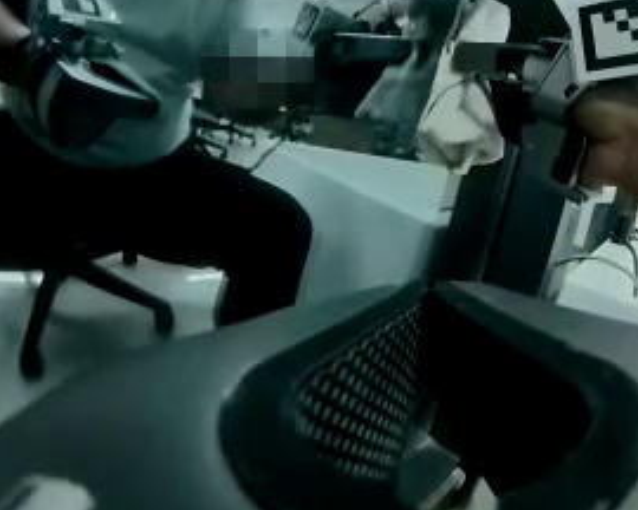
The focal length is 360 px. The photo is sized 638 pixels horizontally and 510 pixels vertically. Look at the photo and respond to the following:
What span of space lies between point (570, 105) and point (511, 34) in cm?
31.8

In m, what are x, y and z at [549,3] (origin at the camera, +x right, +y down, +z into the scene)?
(0.251, -0.269, 0.270)

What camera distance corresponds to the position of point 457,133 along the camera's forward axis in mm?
315

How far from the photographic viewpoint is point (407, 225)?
0.710m

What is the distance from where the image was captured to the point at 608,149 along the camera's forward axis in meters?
0.189

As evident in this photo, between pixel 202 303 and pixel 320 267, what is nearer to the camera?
pixel 320 267

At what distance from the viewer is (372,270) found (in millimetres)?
797

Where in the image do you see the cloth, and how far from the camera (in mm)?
(466,126), 310 mm

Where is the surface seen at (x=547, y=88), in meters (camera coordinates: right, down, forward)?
(0.156, -0.107, 0.193)

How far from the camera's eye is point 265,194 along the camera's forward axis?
0.668 m

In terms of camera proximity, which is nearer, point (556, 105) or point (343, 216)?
point (556, 105)

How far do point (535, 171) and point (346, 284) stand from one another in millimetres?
649

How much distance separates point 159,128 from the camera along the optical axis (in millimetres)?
579

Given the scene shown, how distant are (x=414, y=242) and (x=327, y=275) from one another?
0.904 ft

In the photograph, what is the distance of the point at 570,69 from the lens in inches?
6.95

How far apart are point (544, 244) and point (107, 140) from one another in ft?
2.310

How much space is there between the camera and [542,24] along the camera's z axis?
329 millimetres

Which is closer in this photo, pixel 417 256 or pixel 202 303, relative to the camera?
pixel 417 256

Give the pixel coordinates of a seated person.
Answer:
[95, 57]
